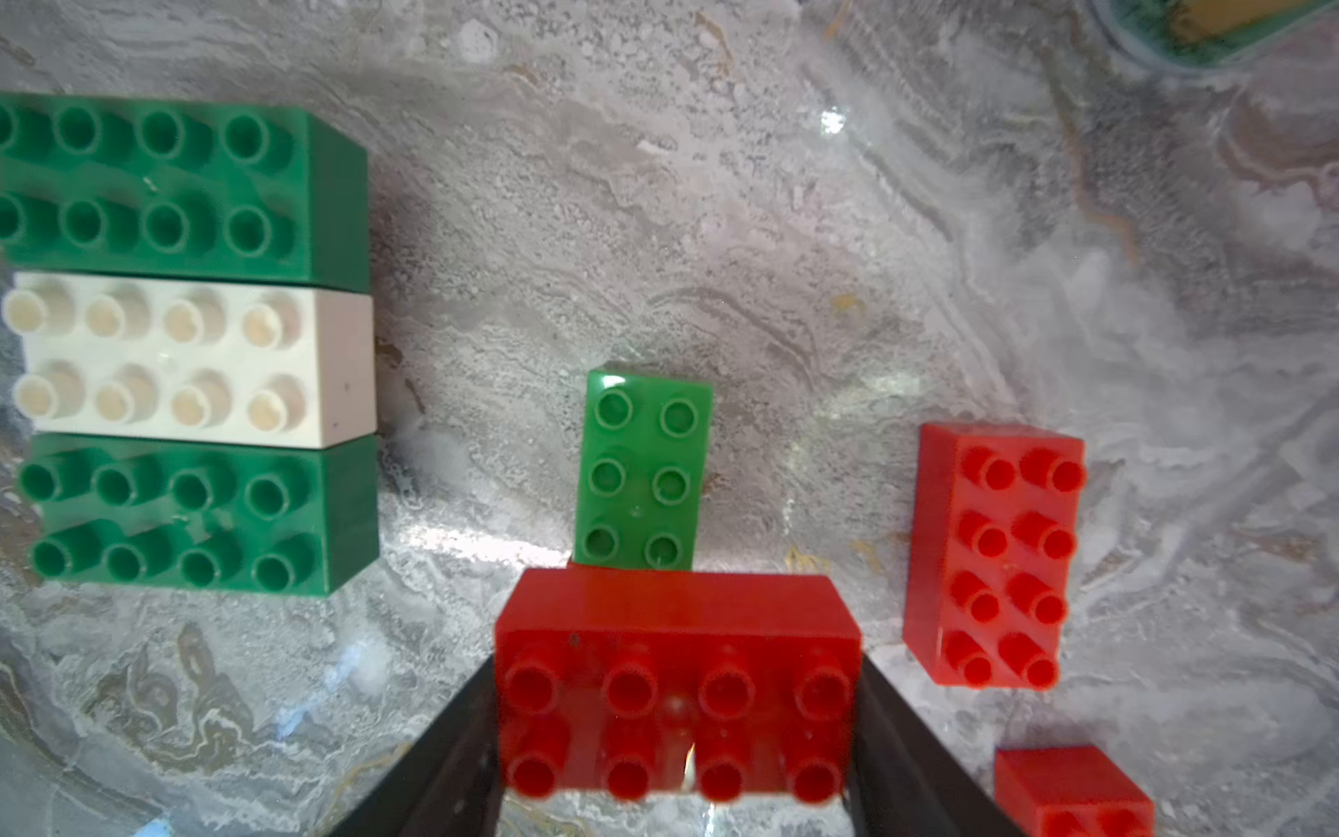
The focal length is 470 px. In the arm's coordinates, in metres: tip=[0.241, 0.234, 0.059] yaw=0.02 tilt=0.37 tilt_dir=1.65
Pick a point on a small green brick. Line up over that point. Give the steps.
Small green brick: at (641, 471)
Where the gripper would land: (673, 678)
Offset right in the image ≈ -0.008 m
Offset up in the image ≈ 0.034 m
Image right, in the arm's axes = (cos(yaw), sin(yaw)) = (cos(0.02), sin(0.02)) = (1.000, 0.020)
Image up, in the arm's axes = (-sin(yaw), cos(yaw)) = (-0.020, 1.000)
Move = offset right * image right + offset up * image up = -0.008 * (1.000, 0.020) + 0.034 * (-0.020, 1.000) = (-0.009, 0.034) m
New position = tip + move = (0.241, 0.234) + (-0.009, 0.034) = (0.232, 0.268) m
Distance to move = sqrt((-0.009)^2 + 0.034^2) = 0.035 m
Lined up before moving (within 0.02 m)? 0.035 >= 0.02, so no
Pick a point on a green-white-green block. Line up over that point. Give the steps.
Green-white-green block: at (190, 341)
Where the gripper would land: (673, 678)
Offset right in the image ≈ -0.098 m
Offset up in the image ≈ 0.063 m
Image right, in the arm's axes = (cos(yaw), sin(yaw)) = (cos(0.02), sin(0.02)) = (1.000, 0.020)
Image up, in the arm's axes = (-sin(yaw), cos(yaw)) = (-0.020, 1.000)
Move = offset right * image right + offset up * image up = -0.098 * (1.000, 0.020) + 0.063 * (-0.020, 1.000) = (-0.099, 0.061) m
New position = tip + move = (0.241, 0.234) + (-0.099, 0.061) = (0.142, 0.295) m
Distance to move = sqrt((-0.099)^2 + 0.061^2) = 0.116 m
Lined up before moving (within 0.02 m)? 0.116 >= 0.02, so no
